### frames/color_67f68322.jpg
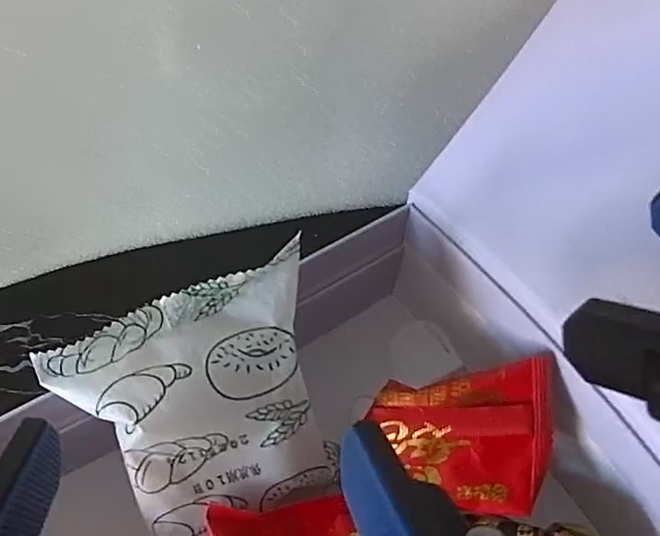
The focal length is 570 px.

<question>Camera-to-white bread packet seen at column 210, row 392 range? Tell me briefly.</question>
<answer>Approximately 0.151 m.</answer>
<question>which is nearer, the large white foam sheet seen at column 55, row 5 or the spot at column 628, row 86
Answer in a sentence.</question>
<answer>The large white foam sheet seen at column 55, row 5 is in front.</answer>
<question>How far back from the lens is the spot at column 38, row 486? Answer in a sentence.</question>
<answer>It's roughly 0.090 m from the lens.</answer>
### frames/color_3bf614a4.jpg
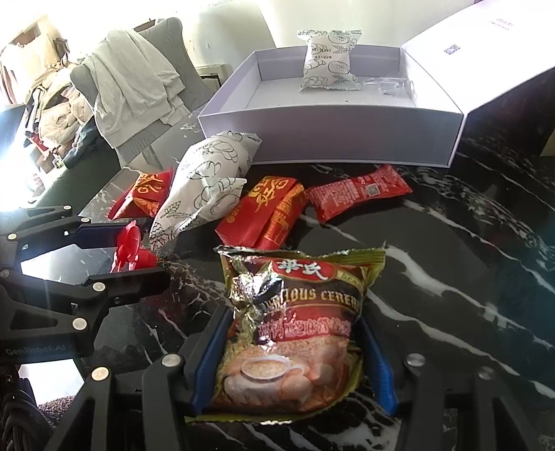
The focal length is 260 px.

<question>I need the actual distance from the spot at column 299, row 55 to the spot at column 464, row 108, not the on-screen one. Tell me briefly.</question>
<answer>Roughly 0.264 m in a straight line.</answer>
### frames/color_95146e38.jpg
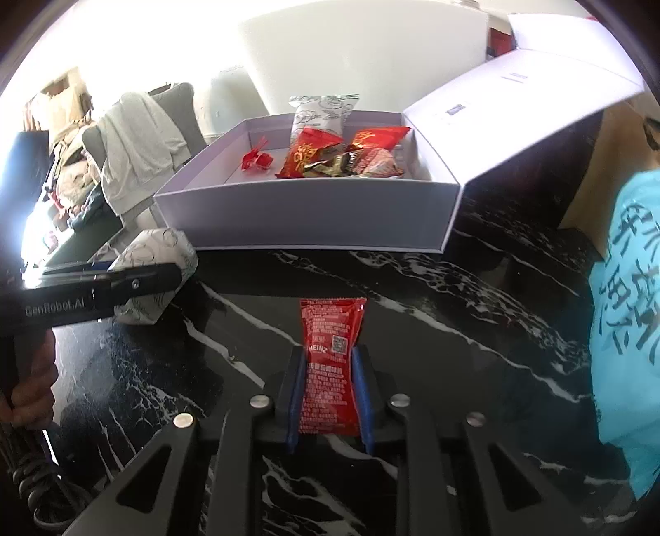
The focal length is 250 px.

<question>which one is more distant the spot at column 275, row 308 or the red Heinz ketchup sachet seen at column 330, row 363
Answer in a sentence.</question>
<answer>The spot at column 275, row 308 is more distant.</answer>
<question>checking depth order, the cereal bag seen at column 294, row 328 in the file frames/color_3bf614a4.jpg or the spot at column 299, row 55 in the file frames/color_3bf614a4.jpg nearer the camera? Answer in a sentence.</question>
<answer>Pretty sure it's the cereal bag seen at column 294, row 328 in the file frames/color_3bf614a4.jpg.</answer>
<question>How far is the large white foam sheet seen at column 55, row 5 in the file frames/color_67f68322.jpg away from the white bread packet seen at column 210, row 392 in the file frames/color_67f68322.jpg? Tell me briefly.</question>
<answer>Looks like 0.115 m.</answer>
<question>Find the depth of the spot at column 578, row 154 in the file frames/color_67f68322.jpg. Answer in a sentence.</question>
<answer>It's 0.191 m away.</answer>
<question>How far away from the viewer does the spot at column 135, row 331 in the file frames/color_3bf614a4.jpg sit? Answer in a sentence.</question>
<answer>I'd estimate 0.154 m.</answer>
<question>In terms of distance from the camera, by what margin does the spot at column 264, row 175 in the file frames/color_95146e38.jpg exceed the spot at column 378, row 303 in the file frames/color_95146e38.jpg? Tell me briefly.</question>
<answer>0.112 m behind.</answer>
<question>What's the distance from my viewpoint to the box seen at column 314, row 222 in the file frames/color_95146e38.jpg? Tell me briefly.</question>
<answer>About 0.168 m.</answer>
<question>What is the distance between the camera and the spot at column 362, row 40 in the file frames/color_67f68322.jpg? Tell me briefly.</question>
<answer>Somewhere near 0.193 m.</answer>
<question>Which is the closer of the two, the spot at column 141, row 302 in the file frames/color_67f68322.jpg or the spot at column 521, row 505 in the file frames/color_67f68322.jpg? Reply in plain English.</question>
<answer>Going with the spot at column 521, row 505 in the file frames/color_67f68322.jpg.</answer>
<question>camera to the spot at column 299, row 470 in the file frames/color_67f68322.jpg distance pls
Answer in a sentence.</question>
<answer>That's 0.166 m.</answer>
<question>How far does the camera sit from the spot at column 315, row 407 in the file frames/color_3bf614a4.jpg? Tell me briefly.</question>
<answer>Depth: 0.073 m.</answer>
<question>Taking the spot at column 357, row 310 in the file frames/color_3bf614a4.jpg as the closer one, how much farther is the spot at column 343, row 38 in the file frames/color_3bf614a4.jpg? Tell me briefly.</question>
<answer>0.169 m behind.</answer>
